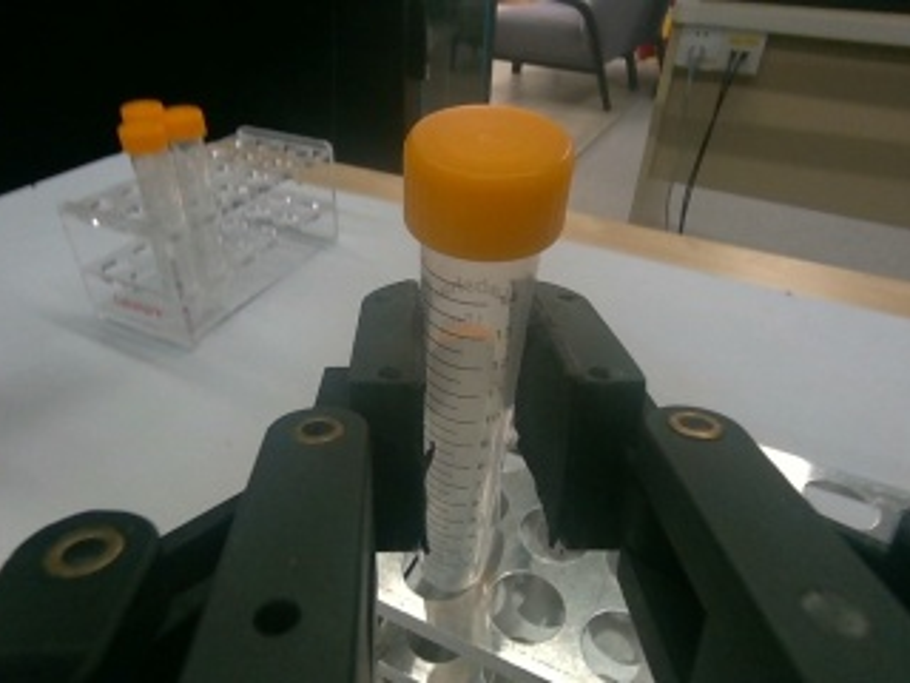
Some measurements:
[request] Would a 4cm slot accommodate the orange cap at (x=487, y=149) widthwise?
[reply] yes
